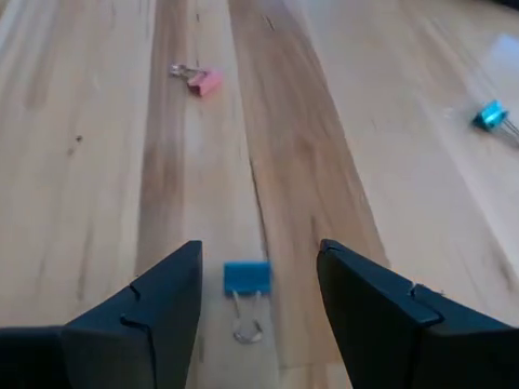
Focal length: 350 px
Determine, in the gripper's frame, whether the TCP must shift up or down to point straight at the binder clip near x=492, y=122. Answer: up
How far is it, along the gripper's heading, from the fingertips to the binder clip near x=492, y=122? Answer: ~6.4 cm
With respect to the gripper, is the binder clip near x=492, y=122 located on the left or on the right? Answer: right
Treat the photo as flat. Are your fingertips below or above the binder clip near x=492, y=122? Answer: below
